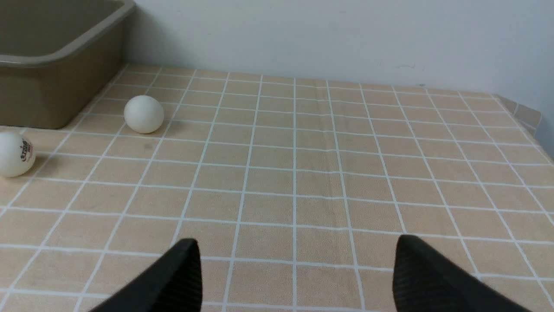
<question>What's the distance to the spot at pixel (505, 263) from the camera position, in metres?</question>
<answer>0.320</answer>
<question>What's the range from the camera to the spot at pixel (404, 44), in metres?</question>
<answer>0.545</answer>
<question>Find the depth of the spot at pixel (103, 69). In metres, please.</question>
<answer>0.481</answer>
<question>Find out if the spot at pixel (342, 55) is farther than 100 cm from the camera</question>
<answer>nope</answer>
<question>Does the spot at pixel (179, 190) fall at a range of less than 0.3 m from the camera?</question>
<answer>nope</answer>
